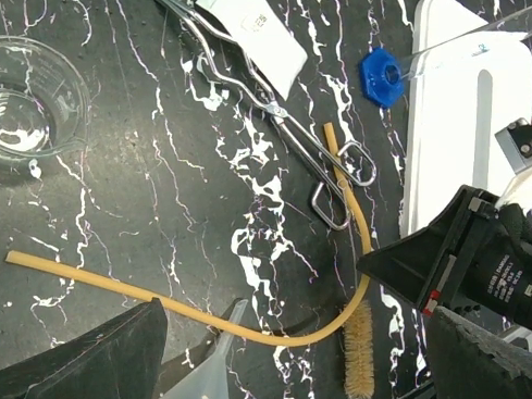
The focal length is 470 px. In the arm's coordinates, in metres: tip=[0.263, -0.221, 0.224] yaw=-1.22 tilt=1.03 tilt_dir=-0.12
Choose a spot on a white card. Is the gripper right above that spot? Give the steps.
White card: at (271, 53)
Spot straight below the gripper: (107, 281)
Offset right in the picture: about 0.120 m
Offset up in the picture: about 0.179 m
Picture right, in the arm's axes = (cos(yaw), sin(yaw)) = (cos(-1.22), sin(-1.22)) = (0.344, -0.939)
Picture up, in the arm's axes = (-sin(yaw), cos(yaw)) = (0.939, 0.344)
Move = offset right * picture right + offset up * picture up = 0.120 * (0.344, -0.939) + 0.179 * (0.939, 0.344) = (0.209, -0.051) m
Target = tip + move = (0.263, -0.221) + (0.209, -0.051) = (0.472, -0.272) m
Distance to move = sqrt(0.209^2 + (-0.051)^2) = 0.215 m
Lined up (within 0.02 m)? 0.215 >= 0.02, so no
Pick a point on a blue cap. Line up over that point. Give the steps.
Blue cap: at (380, 70)
Spot straight below the gripper: (107, 281)
Offset right in the picture: about 0.242 m
Offset up in the picture: about 0.195 m
Picture right, in the arm's axes = (cos(yaw), sin(yaw)) = (cos(-1.22), sin(-1.22)) = (0.344, -0.939)
Picture up, in the arm's axes = (-sin(yaw), cos(yaw)) = (0.939, 0.344)
Move = offset right * picture right + offset up * picture up = 0.242 * (0.344, -0.939) + 0.195 * (0.939, 0.344) = (0.266, -0.160) m
Target = tip + move = (0.263, -0.221) + (0.266, -0.160) = (0.529, -0.381) m
Distance to move = sqrt(0.266^2 + (-0.160)^2) = 0.310 m
Lined up to begin with (within 0.02 m)? 0.310 >= 0.02, so no
